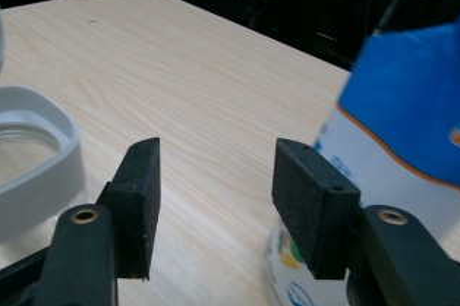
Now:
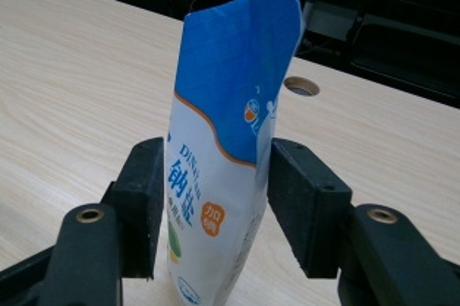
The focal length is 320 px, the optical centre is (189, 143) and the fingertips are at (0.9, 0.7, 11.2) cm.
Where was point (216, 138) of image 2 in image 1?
[391, 157]
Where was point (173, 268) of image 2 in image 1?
[284, 273]
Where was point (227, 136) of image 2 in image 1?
[418, 156]
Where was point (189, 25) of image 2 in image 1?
[373, 47]
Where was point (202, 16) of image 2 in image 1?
[392, 39]
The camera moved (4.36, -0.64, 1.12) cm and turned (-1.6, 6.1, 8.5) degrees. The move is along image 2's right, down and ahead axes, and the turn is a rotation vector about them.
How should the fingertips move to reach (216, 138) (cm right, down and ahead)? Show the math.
Match in image 1: (391, 157)
Lens distortion: small
With the camera's turn undone = (391, 157) rotated by (1.6, -6.1, -8.5) degrees = (346, 122)
Parallax in x = 346 - 216 = 130 px
Pixels from centre = 346 - 189 = 157 px
Depth = (focal length · move right - pixels from centre · move ahead) / parallax = (320 · 4.36 - 157 · 1.12) / 130 = (1395.2 - 175.84) / 130 = 1219.36 / 130 = 9.4 cm
Right of the camera = (x - centre x) · depth / focal length = (216 - 189) · 9.4 / 320 = 0.8 cm
Down from the camera = (y - centre y) · depth / focal length = (138 - 143) · 9.4 / 320 = -0.1 cm
Offset = (right, down, depth) - fingertips = (0.8, -0.1, 9.4) - (0.9, 0.7, 11.2) = (-0.1, -0.8, -1.8) cm
Between the fingers? maybe
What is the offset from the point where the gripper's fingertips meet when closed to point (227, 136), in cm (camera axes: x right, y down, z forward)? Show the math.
Match in image 1: (418, 156)
Lens distortion: small
With the camera's turn undone = (418, 156) rotated by (1.6, -6.1, -8.5) degrees = (369, 117)
Parallax in x = 369 - 227 = 142 px
Pixels from centre = 369 - 189 = 180 px
Depth = (focal length · move right - pixels from centre · move ahead) / parallax = (320 · 4.36 - 180 · 1.12) / 142 = (1395.2 - 201.6) / 142 = 1193.6 / 142 = 8.4 cm
Right of the camera = (x - centre x) · depth / focal length = (227 - 189) · 8.4 / 320 = 1.0 cm
Down from the camera = (y - centre y) · depth / focal length = (136 - 143) · 8.4 / 320 = -0.2 cm
Offset = (right, down, depth) - fingertips = (1.0, -0.2, 8.4) - (0.9, 0.7, 11.2) = (0.1, -0.9, -2.8) cm
Between the fingers? maybe
